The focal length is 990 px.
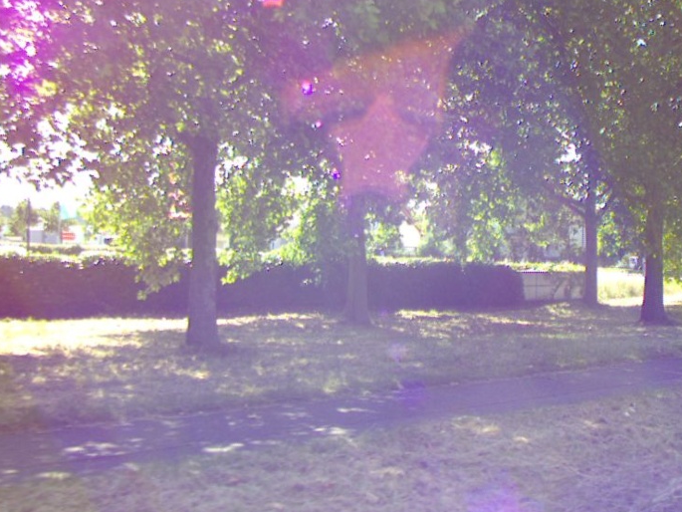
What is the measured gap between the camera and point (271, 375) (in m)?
13.3

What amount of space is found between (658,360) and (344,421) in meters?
8.08

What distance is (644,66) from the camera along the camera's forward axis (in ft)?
84.1

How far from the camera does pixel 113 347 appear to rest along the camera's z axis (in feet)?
61.1

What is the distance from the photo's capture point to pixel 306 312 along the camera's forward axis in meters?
30.2

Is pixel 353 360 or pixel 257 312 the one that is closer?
pixel 353 360

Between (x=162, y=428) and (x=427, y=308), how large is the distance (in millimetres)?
24176

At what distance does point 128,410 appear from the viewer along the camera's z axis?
10.0 metres

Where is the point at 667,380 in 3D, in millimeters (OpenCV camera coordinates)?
(4404, 1611, 13210)

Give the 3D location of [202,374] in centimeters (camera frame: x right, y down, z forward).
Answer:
(-192, 158, 1380)

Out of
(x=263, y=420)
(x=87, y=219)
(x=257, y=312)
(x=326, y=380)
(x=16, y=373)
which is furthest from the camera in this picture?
(x=257, y=312)

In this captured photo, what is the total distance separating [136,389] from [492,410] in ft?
14.7

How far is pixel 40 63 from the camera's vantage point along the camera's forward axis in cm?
1148

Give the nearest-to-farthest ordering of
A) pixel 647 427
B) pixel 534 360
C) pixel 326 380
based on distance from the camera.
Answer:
pixel 647 427
pixel 326 380
pixel 534 360

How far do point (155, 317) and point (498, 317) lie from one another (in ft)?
32.3

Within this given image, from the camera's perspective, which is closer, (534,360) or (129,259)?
(534,360)

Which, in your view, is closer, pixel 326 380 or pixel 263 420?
pixel 263 420

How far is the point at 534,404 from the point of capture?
10.0 m

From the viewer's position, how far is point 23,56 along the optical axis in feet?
38.3

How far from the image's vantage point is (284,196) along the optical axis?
2939 cm

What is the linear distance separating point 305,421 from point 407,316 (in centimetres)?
1994

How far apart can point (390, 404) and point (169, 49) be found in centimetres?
538

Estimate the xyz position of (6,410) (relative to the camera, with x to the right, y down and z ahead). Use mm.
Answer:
(-3312, 1480, 9865)
